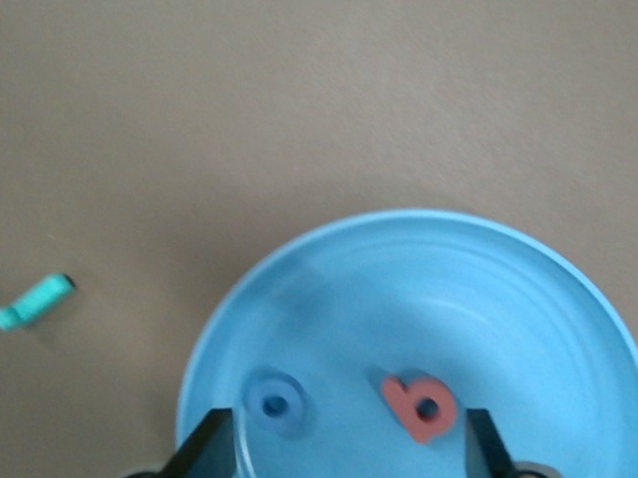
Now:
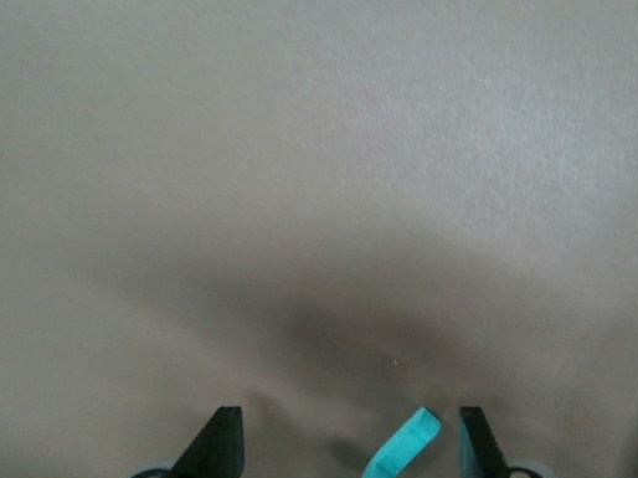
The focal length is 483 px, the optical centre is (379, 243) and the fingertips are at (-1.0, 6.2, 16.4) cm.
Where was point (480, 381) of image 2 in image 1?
[117, 261]
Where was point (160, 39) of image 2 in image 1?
out of view
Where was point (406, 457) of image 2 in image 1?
[35, 306]
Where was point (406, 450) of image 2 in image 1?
[35, 300]
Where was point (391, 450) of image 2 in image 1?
[25, 299]
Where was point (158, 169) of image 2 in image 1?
out of view
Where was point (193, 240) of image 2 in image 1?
out of view
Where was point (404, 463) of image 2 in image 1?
[33, 311]
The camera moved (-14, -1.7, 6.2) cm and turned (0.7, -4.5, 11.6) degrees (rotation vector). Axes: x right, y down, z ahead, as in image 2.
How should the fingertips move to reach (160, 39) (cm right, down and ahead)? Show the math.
In image 1: out of view, so can't triangulate
Estimated depth ≈ 16.8 cm
Right of the camera = (x − centre x) × depth / focal length = (160 − 379) × 16.8 / 483 = -7.6 cm
Down from the camera = (y − centre y) × depth / focal length = (39 − 243) × 16.8 / 483 = -7.1 cm
From the fingertips = (right, down, depth) − fingertips = (-7.6, -7.1, 16.8) − (-1.0, 6.2, 16.4) = (-6.6, -13.3, 0.4) cm
Between the fingers? no
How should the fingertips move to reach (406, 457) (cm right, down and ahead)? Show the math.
In image 1: (35, 306)
Lens distortion: small
Corrected for the turn = (35, 306) rotated by (-0.7, 4.5, -11.6) degrees = (107, 370)
Parallax in x = 107 − 406 = -299 px
Pixels from centre = 107 − 379 = -272 px
Depth = (focal length × move right − pixels from centre × move ahead) / parallax = (483 × (-14) − (-272) × 6.2) / (-299) = (-6762 − (-1686.4)) / (-299) = -5075.6 / (-299) = 17.0 cm
Right of the camera = (x − centre x) × depth / focal length = (406 − 379) × 17.0 / 483 = 1.0 cm
Down from the camera = (y − centre y) × depth / focal length = (457 − 243) × 17.0 / 483 = 7.5 cm
From the fingertips = (right, down, depth) − fingertips = (1.0, 7.5, 17.0) − (-1.0, 6.2, 16.4) = (2.0, 1.3, 0.6) cm
Between the fingers? maybe
